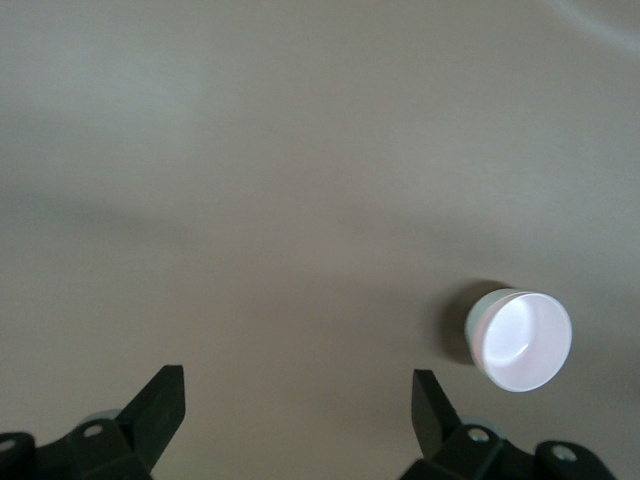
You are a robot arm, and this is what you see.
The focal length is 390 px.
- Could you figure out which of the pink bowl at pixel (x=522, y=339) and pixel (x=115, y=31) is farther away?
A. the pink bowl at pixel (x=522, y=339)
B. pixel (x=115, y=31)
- A
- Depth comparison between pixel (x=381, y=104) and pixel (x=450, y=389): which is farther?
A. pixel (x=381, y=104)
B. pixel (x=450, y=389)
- B
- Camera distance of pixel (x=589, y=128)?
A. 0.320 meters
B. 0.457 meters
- B
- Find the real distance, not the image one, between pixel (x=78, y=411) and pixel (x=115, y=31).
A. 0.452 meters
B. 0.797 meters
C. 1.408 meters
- A
